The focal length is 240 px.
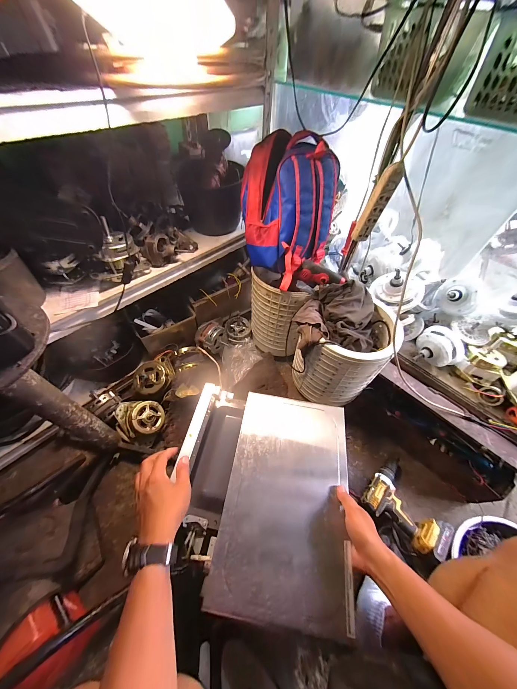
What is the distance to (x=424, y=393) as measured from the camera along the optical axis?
0.793 metres

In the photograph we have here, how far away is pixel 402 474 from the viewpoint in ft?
2.636

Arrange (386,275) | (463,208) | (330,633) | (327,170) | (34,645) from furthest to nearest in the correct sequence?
(463,208) > (386,275) > (327,170) > (34,645) > (330,633)

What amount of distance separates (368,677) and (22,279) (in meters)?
1.012

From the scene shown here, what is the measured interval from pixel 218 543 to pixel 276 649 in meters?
0.360

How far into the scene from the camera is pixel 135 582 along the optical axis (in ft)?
0.997

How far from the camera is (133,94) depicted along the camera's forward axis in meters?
0.460

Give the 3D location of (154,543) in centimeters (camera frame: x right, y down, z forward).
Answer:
(-14.5, 27.8, 33.2)

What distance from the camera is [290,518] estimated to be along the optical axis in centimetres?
48.8

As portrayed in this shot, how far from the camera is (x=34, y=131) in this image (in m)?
0.395

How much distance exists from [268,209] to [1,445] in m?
1.102

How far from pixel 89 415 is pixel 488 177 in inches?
60.57

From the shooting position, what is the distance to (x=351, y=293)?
0.727m

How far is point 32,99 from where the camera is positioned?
377 millimetres

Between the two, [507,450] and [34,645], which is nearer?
[34,645]

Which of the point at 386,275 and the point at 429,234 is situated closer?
the point at 386,275

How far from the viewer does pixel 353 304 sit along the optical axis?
73.2 cm

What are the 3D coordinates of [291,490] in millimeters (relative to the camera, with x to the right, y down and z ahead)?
(72, 319, 520)

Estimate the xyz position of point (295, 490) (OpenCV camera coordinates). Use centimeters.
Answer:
(8.1, 32.0, 52.3)

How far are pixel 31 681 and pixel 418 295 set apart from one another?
138.0 cm

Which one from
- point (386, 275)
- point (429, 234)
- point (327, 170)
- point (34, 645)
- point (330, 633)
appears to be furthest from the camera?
point (429, 234)

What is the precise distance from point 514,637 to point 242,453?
508 mm

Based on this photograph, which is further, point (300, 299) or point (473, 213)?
point (473, 213)
